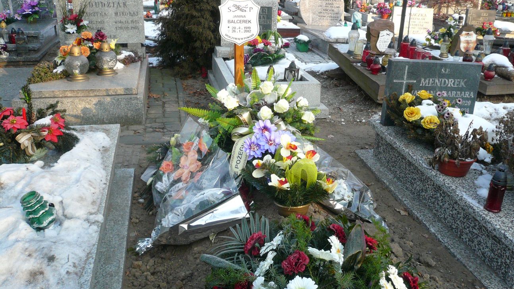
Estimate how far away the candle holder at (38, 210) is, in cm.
187.8
